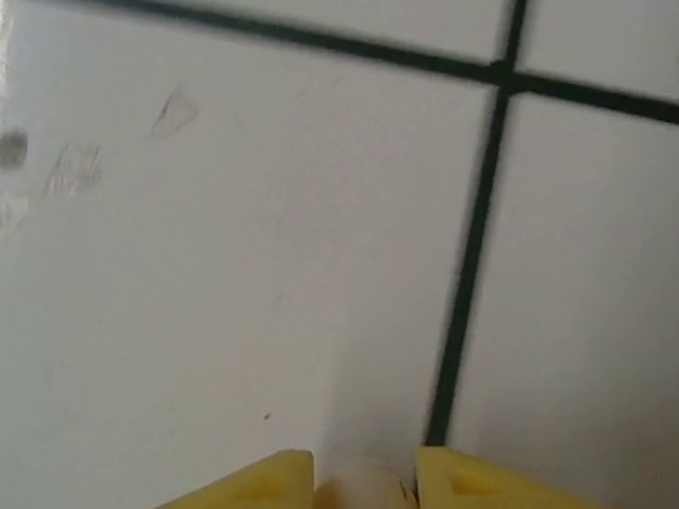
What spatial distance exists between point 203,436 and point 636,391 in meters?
0.070

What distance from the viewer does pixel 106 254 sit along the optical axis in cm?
11.3

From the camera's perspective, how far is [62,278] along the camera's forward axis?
11.3 cm

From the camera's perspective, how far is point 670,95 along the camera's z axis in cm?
11.4

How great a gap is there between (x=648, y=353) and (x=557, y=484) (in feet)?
0.085

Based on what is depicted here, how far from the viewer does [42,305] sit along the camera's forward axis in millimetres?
113

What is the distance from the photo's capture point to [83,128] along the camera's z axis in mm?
111

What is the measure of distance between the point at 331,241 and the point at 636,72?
0.183 feet

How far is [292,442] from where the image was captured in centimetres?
11.5

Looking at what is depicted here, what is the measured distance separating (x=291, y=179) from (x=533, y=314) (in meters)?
0.044

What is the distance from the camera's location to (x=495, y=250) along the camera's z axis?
0.375ft

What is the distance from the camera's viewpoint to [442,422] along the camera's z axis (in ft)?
0.380

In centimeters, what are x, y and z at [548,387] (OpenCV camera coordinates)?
(3.4, 2.1, 11.6)

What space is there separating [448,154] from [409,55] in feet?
0.055

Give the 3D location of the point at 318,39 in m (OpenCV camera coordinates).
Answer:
(-0.003, -0.034, 0.112)

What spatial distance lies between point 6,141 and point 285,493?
0.071 m

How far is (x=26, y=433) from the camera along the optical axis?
0.114 meters

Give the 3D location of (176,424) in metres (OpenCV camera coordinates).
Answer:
(-0.026, 0.027, 0.115)
